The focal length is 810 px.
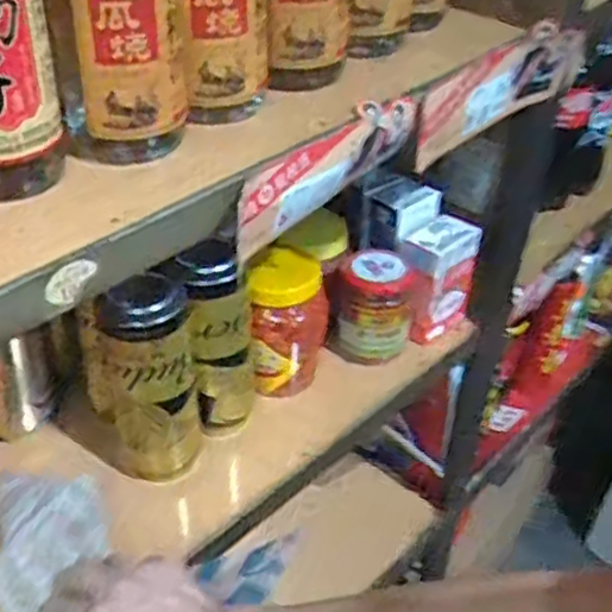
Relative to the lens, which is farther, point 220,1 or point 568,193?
point 568,193

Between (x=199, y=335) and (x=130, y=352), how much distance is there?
0.070 metres

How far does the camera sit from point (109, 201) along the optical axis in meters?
0.451

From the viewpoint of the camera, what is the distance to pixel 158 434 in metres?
0.615

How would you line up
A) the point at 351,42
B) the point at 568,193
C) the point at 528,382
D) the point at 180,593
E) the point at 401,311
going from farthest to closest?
the point at 528,382
the point at 568,193
the point at 401,311
the point at 351,42
the point at 180,593

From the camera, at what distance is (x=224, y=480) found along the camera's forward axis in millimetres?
720

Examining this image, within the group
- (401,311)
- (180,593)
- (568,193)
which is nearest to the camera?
(180,593)

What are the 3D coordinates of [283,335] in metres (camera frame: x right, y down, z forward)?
(-0.020, 0.026, 0.702)

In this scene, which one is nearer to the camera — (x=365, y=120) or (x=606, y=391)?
(x=365, y=120)

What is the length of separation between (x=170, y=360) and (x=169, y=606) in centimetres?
17.1

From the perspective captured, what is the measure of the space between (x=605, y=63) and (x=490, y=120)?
15.91 inches

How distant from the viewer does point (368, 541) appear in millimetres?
1042

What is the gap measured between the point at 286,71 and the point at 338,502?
0.650 meters

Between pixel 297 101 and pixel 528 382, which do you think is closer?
pixel 297 101

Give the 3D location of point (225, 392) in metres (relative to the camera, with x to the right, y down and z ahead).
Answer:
(-0.070, 0.075, 0.700)

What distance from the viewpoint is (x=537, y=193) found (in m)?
0.979

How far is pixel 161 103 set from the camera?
0.429 metres

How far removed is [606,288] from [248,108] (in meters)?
1.089

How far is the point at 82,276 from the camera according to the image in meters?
0.378

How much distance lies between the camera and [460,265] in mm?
770

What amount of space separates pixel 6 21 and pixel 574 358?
1107 mm

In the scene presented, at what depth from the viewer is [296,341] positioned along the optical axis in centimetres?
71.0

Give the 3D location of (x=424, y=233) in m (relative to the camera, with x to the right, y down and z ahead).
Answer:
(0.113, -0.069, 0.782)
